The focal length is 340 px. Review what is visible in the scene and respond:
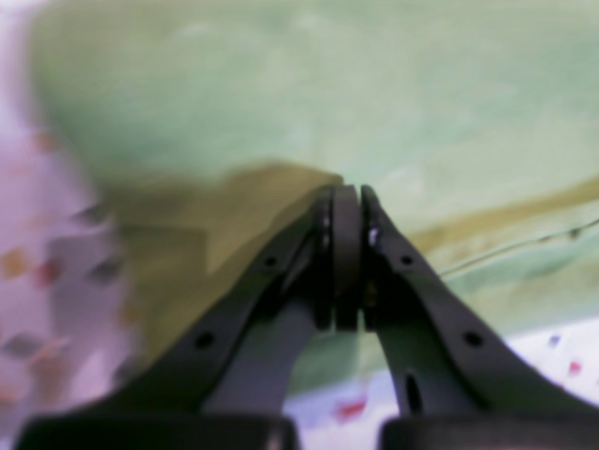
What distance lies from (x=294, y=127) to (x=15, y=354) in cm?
12.2

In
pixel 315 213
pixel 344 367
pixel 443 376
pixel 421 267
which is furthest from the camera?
pixel 344 367

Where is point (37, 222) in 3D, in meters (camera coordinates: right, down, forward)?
(-0.082, -0.001, 0.118)

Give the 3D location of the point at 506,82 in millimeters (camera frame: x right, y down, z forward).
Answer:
(78, -54, 119)

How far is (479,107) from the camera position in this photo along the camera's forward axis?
0.121 m

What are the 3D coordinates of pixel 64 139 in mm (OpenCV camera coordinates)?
(-71, -26, 114)

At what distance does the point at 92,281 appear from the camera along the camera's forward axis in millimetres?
123

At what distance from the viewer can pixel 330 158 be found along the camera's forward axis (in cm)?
12.1

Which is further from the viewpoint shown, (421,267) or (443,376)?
(421,267)

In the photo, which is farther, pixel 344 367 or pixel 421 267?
pixel 344 367

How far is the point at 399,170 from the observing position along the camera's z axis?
125 mm

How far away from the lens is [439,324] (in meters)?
0.063

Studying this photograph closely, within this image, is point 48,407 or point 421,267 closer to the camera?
point 421,267

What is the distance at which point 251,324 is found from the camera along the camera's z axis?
7.2cm

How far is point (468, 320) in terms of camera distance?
2.51 inches

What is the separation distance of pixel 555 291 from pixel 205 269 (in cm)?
14.9

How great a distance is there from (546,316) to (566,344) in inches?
0.79

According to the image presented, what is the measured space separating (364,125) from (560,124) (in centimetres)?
8.2

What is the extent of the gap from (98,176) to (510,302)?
0.166 m

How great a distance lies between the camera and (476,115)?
0.398 ft

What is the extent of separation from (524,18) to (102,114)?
0.488 ft

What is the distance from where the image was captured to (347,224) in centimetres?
9.9

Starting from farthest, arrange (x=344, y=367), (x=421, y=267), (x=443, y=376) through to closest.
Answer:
(x=344, y=367) → (x=421, y=267) → (x=443, y=376)
